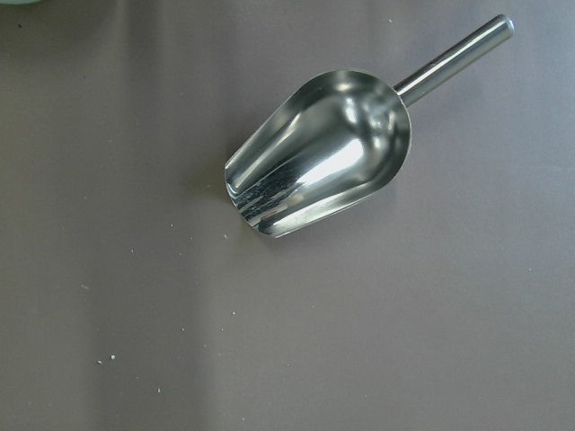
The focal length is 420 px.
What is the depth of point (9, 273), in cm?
32.8
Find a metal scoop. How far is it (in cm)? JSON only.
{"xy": [332, 145], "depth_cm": 31.3}
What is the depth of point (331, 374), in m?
0.34
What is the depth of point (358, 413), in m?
0.34
